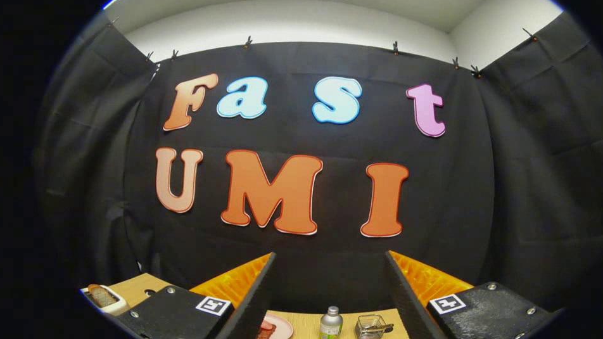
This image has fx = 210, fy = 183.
In camera coordinates, the small bottle near 330,326 has a depth of 14.2 in.
The direct distance between the surface at 310,50 and the small bottle near 330,326 works out to 48.0 in.
From the lens, the surface at 482,75 is about 26.5 in away.
In camera coordinates, the surface at 210,253 has a depth of 27.8 in.
For the surface at 358,291 versus the surface at 310,50, closer to the camera is the surface at 358,291.
The depth of the surface at 378,289 is 23.6 in.
From the lens, the surface at 279,251 is about 26.5 in away.
Relative to the camera, the surface at 468,240 sits at a depth of 23.4 in.
